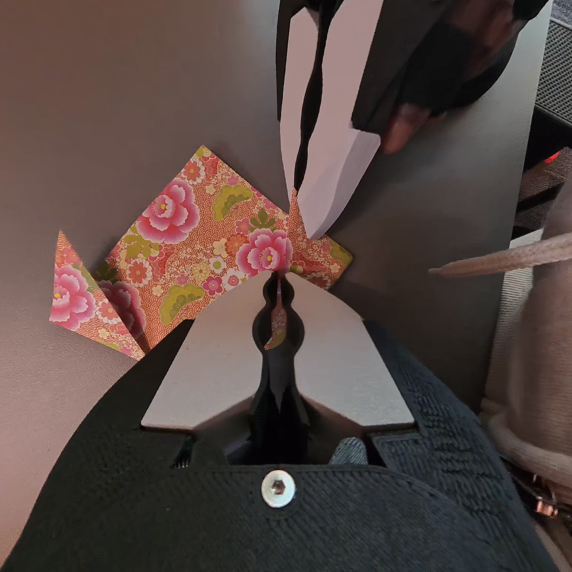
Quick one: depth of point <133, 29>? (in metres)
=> 0.154 metres
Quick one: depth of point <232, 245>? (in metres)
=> 0.144 metres
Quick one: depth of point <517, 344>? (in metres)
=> 0.094 metres
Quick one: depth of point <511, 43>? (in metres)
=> 0.174 metres
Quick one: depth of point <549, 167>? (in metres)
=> 1.103 metres
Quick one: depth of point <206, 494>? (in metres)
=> 0.047 metres
